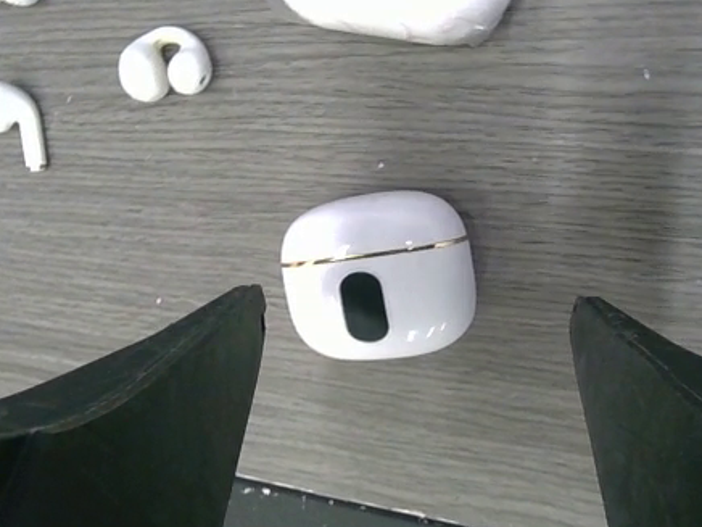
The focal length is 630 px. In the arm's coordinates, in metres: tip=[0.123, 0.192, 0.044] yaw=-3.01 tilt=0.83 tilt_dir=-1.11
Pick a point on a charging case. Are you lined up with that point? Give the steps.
Charging case: pixel (377, 265)
Where the gripper would land if it went straight down: (432, 307)
Offset right in the image ≈ -0.014 m
Offset up in the image ≈ 0.010 m
Image right, in the arm's axes = (cos(yaw), sin(yaw)) = (cos(-3.01), sin(-3.01)) = (-0.991, -0.131)
Image up, in the arm's axes = (-sin(yaw), cos(yaw)) = (0.131, -0.991)
Move = offset right × image right + offset up × image up = -0.014 × (-0.991, -0.131) + 0.010 × (0.131, -0.991) = (0.015, -0.008) m
Goal = tip + move = (0.123, 0.192) + (0.015, -0.008) = (0.138, 0.184) m
Distance to move = √(0.015² + (-0.008)²) = 0.017 m
Lined up (within 0.02 m)? 0.017 < 0.02, so yes
